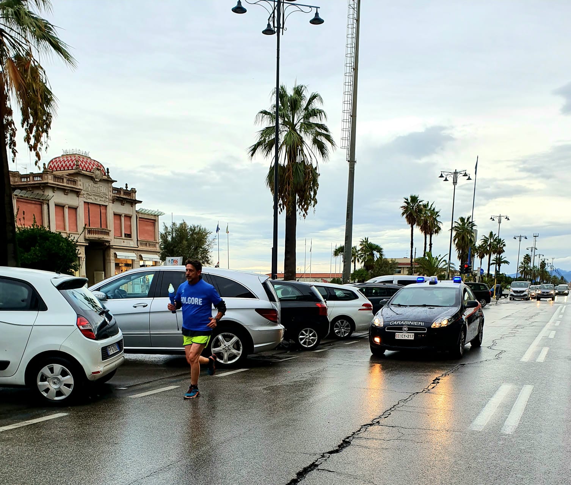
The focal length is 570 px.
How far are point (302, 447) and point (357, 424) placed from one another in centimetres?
107

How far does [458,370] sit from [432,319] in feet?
4.28

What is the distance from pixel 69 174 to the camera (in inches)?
1874

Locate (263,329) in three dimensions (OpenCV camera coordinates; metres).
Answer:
(-0.38, 1.51, 9.86)

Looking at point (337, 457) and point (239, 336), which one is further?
point (239, 336)

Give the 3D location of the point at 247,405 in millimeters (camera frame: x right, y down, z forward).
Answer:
(-462, 1992, 6953)

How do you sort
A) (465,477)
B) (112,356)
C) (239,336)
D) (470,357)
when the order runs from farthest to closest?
(470,357) > (239,336) > (112,356) > (465,477)

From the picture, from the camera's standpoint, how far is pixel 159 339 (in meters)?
9.71

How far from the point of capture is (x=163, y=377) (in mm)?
8938

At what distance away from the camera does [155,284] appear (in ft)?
33.0

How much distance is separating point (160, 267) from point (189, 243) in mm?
59589

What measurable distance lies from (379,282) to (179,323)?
48.3ft

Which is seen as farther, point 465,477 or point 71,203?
point 71,203

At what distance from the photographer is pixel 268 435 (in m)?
5.64

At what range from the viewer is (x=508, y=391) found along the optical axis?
796 centimetres

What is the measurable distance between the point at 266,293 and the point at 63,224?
1572 inches

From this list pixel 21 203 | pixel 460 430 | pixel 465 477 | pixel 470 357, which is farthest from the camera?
pixel 21 203

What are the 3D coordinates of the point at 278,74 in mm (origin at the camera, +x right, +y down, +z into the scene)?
(-235, -5936, 20109)

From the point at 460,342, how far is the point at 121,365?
646 cm

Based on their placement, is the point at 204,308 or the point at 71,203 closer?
the point at 204,308

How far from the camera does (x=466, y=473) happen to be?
15.0ft

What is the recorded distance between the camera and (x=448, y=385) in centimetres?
845

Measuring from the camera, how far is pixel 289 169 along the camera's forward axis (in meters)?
25.6
